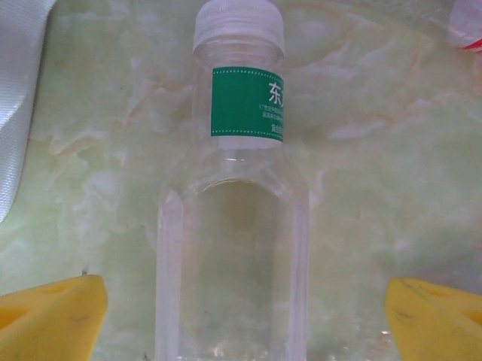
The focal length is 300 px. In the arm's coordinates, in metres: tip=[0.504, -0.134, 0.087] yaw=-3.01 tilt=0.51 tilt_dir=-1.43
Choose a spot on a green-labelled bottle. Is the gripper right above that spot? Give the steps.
Green-labelled bottle: pixel (234, 226)
Where the gripper would land: (246, 234)
Error right in the image ≈ -0.007 m
Error up in the image ≈ 0.004 m
Image right, in the arm's axes = (cos(yaw), sin(yaw)) = (cos(-3.01), sin(-3.01)) = (-0.991, -0.131)
Image up, in the arm's axes = (-sin(yaw), cos(yaw)) = (0.131, -0.991)
Move = error right × image right + error up × image up = -0.007 × (-0.991, -0.131) + 0.004 × (0.131, -0.991) = (0.007, -0.003) m
Goal = tip + move = (0.504, -0.134) + (0.007, -0.003) = (0.511, -0.137) m
Length of the move = √(0.007² + (-0.003)²) = 0.008 m
Lined up (within 0.02 m)? 0.008 < 0.02, so yes
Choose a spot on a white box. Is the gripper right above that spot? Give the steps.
White box: pixel (19, 113)
Where the gripper would land: (246, 234)
Error right in the image ≈ -0.112 m
Error up in the image ≈ 0.062 m
Image right, in the arm's axes = (cos(yaw), sin(yaw)) = (cos(-3.01), sin(-3.01)) = (-0.991, -0.131)
Image up, in the arm's axes = (-sin(yaw), cos(yaw)) = (0.131, -0.991)
Move = error right × image right + error up × image up = -0.112 × (-0.991, -0.131) + 0.062 × (0.131, -0.991) = (0.119, -0.047) m
Goal = tip + move = (0.504, -0.134) + (0.119, -0.047) = (0.623, -0.181) m
Length of the move = √(0.119² + (-0.047)²) = 0.128 m
Lined up (within 0.02 m)? 0.128 ≥ 0.02, so no
